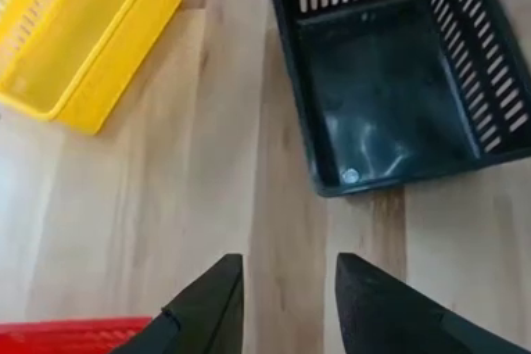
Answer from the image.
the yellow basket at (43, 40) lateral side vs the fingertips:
left
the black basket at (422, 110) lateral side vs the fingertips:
right
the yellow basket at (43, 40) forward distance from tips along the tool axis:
0.26 m
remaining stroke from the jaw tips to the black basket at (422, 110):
0.18 m
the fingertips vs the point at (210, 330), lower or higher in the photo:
higher
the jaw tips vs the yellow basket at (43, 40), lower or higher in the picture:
lower
